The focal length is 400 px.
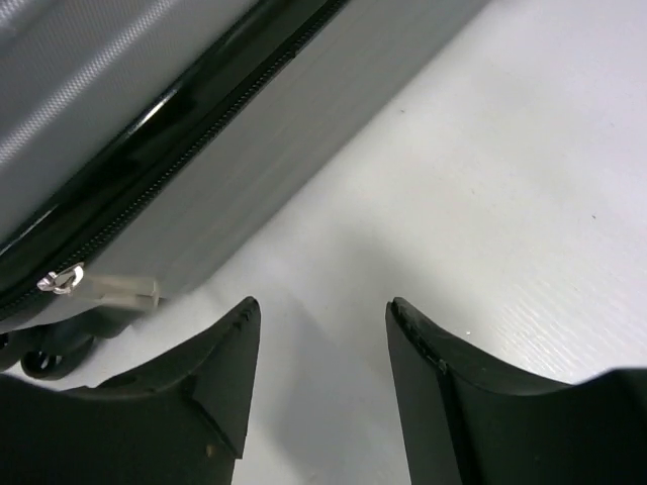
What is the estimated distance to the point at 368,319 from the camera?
8.25 inches

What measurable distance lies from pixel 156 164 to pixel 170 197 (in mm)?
22

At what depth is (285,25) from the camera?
0.126 meters

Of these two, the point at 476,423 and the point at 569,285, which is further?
the point at 569,285

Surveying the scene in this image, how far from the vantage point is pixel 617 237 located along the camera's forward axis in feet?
0.638

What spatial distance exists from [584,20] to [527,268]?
0.534 ft

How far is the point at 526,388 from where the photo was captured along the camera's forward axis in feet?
0.211

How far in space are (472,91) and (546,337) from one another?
14.8cm

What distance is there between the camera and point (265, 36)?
0.406ft

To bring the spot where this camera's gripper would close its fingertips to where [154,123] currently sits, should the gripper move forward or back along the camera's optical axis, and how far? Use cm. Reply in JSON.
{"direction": "back", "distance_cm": 2.8}

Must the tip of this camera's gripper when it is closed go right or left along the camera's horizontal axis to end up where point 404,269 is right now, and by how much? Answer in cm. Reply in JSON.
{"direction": "right", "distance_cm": 4.9}

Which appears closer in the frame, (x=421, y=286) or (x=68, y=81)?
(x=68, y=81)

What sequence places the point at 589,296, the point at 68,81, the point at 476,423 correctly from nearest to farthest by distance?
the point at 476,423
the point at 68,81
the point at 589,296

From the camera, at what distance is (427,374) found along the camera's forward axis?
3.64 inches

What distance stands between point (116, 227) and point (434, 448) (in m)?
0.116

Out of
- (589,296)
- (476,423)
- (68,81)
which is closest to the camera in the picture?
(476,423)

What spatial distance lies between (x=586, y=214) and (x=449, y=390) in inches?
6.92

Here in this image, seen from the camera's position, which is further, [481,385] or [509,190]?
[509,190]

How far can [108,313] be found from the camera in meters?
0.207

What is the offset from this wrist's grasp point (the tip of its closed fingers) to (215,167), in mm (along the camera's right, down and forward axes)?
(-38, -54, 6)

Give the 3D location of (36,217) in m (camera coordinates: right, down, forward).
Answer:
(-0.084, -0.008, 0.119)

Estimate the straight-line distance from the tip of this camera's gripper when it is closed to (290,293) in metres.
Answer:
0.076

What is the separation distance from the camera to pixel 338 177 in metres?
0.238

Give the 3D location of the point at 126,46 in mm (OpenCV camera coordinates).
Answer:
(-50, -52, 103)

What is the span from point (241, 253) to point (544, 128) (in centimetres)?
19.0

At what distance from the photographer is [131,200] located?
0.130 m

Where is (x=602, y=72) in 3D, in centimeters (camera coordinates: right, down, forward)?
(16.6, -10.1, 22.2)
